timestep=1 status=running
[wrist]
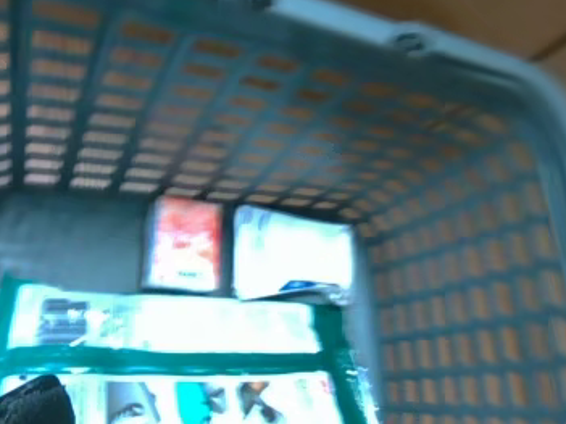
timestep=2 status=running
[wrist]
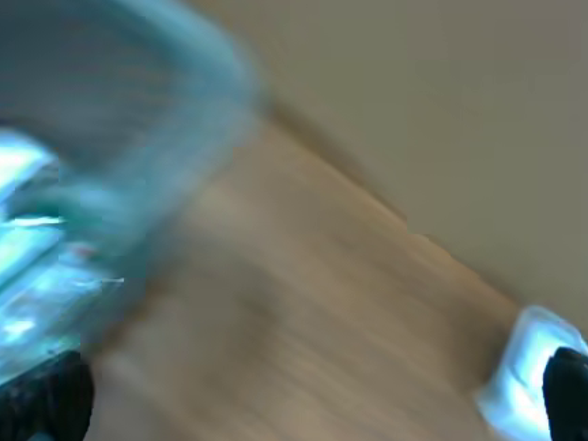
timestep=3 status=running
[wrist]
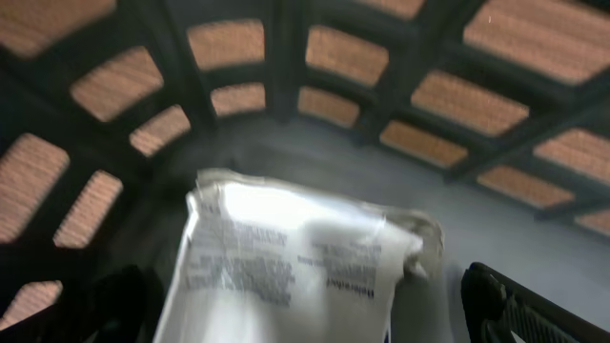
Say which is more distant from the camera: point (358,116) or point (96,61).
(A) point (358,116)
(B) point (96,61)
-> A
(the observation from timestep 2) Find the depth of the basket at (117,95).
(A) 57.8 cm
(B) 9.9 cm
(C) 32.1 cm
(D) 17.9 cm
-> A
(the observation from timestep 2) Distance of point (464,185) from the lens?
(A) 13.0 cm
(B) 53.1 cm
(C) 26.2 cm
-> B
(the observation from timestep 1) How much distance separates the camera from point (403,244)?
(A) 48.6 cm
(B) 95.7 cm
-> A
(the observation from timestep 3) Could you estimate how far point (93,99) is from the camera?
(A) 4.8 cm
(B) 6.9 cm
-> B
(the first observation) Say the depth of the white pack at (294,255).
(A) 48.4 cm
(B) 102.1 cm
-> A
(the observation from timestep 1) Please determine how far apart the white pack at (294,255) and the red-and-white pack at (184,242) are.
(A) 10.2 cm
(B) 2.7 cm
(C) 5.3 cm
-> A
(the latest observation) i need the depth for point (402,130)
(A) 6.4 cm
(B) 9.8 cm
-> B
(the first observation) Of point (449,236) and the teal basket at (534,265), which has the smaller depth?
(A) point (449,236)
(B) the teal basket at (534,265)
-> B
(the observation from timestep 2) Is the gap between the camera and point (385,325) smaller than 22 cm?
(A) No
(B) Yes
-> A
